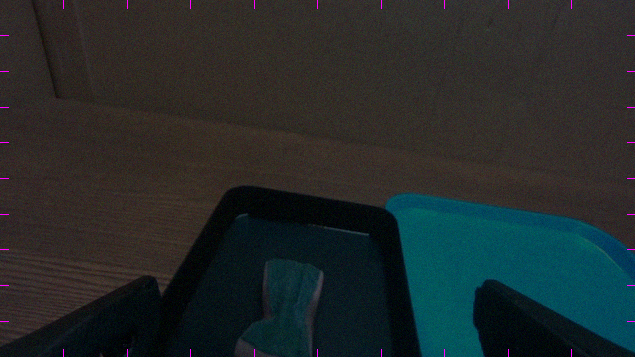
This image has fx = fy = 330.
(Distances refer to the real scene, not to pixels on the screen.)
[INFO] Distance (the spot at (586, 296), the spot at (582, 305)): 0.8 in.
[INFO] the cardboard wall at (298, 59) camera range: 22.5 in.
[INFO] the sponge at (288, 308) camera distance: 9.9 in.
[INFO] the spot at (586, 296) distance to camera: 13.3 in.
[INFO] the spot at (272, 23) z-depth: 21.6 in.
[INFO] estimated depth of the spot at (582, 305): 12.8 in.
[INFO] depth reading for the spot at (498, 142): 23.9 in.
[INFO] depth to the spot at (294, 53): 22.4 in.
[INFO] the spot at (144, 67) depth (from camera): 24.0 in.
